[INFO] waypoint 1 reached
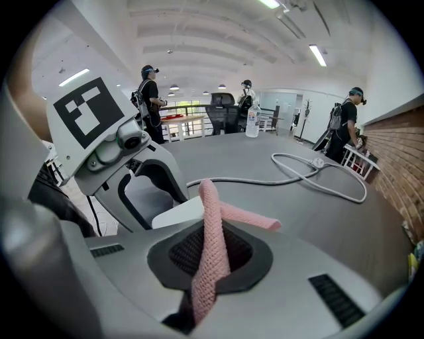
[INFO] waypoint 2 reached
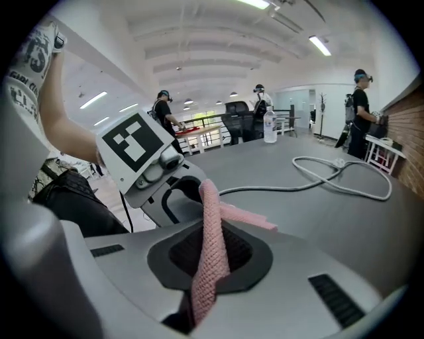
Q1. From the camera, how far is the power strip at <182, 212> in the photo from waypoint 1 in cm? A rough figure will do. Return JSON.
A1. {"estimate_cm": 12}

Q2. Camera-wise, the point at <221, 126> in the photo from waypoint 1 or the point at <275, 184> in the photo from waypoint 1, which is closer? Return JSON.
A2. {"estimate": "point at <275, 184> in the photo from waypoint 1"}

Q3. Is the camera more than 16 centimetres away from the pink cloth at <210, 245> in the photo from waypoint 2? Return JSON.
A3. {"estimate": false}

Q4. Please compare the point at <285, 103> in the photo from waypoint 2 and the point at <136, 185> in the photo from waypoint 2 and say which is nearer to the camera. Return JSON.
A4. {"estimate": "point at <136, 185> in the photo from waypoint 2"}

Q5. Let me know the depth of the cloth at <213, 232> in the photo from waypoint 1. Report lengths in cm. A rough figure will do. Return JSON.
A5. {"estimate_cm": 8}

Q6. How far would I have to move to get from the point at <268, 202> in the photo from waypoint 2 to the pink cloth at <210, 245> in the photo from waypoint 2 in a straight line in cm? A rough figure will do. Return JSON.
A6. {"estimate_cm": 17}

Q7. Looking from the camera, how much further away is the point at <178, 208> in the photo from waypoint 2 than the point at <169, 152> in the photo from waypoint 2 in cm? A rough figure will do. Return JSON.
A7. {"estimate_cm": 9}

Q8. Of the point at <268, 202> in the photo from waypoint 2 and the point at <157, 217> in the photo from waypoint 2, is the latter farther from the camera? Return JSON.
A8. {"estimate": false}

